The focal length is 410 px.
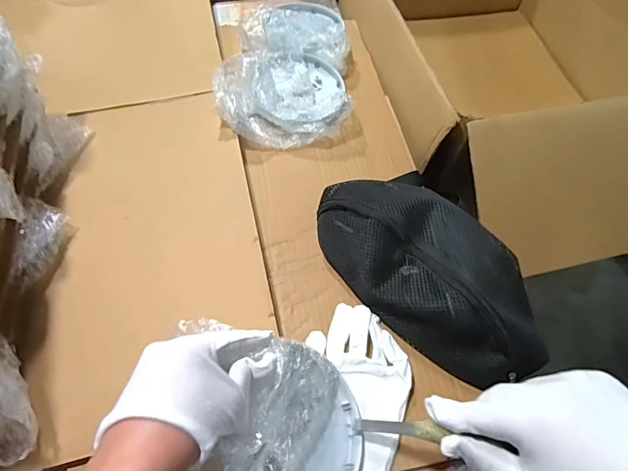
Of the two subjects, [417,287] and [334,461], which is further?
[417,287]

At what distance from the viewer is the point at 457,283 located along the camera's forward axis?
0.383m

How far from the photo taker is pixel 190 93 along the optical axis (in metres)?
0.566

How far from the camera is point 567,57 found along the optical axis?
83.0cm

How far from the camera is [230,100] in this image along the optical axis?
1.686ft

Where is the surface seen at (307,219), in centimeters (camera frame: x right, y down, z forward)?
(-0.7, -1.9, 49.7)

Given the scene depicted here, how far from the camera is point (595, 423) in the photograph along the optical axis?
236mm

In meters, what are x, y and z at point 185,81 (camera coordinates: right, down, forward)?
(-0.184, -0.220, 0.583)

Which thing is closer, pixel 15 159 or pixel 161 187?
pixel 15 159

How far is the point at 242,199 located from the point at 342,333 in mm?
192

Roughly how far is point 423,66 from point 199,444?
1.697 ft

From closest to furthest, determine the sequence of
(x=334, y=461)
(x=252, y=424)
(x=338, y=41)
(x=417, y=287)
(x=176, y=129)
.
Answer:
(x=252, y=424) < (x=334, y=461) < (x=417, y=287) < (x=176, y=129) < (x=338, y=41)

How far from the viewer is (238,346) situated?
314 millimetres

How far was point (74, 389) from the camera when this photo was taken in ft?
1.207

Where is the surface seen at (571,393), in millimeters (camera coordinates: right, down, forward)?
(158, 97, 250)

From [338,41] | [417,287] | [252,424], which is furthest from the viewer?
[338,41]

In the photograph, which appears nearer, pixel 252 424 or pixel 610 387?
pixel 610 387

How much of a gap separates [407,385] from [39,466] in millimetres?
325

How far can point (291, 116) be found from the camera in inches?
20.81

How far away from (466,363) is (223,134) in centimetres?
39.0

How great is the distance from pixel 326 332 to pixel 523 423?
21.0 cm

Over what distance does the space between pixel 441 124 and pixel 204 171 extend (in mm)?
307

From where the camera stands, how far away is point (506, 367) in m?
0.382
